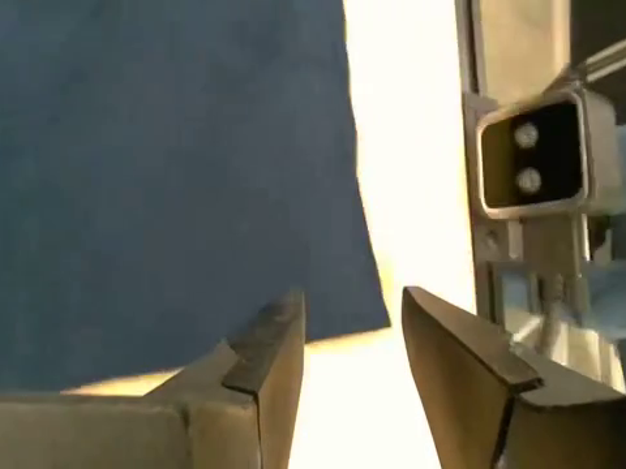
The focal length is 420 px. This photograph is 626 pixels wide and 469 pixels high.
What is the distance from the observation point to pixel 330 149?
16.3 cm

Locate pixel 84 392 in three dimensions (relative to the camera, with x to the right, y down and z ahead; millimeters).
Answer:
(-62, 43, 113)

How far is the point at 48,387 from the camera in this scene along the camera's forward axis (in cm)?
11.0

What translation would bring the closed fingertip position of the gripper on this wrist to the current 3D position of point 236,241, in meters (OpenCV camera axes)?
(-0.036, -0.018, 0.031)

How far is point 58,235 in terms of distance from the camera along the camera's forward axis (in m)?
0.115

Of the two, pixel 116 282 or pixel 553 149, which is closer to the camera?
pixel 116 282

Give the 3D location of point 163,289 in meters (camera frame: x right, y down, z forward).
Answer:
(-0.045, 0.017, 0.127)

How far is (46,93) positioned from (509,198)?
0.165 metres

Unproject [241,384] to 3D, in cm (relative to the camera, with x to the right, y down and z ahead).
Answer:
(-1.0, 2.2, 6.0)

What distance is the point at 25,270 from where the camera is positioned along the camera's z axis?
0.111 m

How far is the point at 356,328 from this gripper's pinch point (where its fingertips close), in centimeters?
5.1

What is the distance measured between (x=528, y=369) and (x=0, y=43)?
147 mm

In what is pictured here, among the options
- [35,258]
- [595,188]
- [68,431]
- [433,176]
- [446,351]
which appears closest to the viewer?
[68,431]

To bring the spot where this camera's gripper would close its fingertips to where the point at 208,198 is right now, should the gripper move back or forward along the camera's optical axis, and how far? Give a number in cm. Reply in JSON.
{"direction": "forward", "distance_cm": 2.8}

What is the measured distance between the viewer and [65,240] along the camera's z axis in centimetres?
11.6

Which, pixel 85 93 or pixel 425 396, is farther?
pixel 85 93

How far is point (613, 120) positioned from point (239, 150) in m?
0.137

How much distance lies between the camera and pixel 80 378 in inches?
4.49

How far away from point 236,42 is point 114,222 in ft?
0.250

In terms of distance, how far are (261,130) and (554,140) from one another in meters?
0.107

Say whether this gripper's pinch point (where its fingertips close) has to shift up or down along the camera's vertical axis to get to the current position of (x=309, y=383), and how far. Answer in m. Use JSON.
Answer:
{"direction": "down", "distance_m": 0.031}

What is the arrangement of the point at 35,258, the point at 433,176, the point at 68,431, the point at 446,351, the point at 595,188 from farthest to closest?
the point at 433,176, the point at 595,188, the point at 35,258, the point at 446,351, the point at 68,431

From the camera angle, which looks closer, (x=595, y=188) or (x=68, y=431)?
(x=68, y=431)

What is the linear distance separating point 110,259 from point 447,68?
0.170 metres

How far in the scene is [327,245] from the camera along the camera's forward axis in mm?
157

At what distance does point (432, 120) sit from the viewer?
19.2cm

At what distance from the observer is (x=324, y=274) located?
0.154 meters
